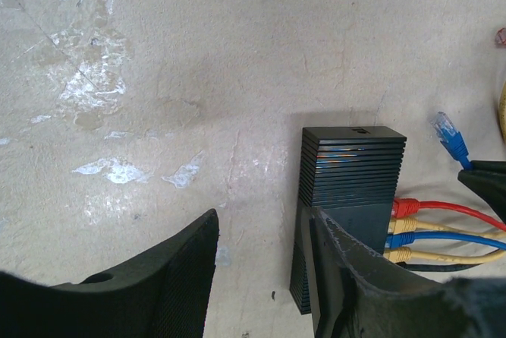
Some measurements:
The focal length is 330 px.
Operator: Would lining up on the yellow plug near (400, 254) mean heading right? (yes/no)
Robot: yes
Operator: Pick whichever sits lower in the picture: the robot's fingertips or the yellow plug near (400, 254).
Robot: In the picture, the yellow plug near (400, 254) appears lower than the robot's fingertips.
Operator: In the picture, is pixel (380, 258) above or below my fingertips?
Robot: Pixel (380, 258) appears below the fingertips in the picture.
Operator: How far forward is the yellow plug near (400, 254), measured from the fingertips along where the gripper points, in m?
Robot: About 0.038 metres along the axis.
